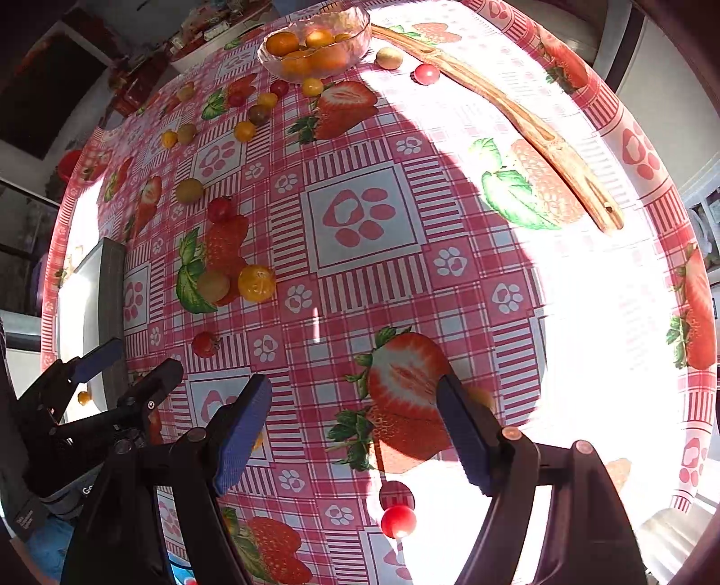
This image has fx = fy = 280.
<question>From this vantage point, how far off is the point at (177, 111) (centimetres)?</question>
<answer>28.6cm.</answer>
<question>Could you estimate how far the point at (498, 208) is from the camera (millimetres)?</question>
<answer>154mm.</answer>
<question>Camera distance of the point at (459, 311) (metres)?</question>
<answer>0.152m.</answer>
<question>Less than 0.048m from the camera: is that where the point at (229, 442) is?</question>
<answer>Nope.</answer>
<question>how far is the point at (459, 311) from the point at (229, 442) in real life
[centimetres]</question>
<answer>13.4cm.</answer>
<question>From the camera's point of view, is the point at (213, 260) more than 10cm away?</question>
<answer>Yep.</answer>
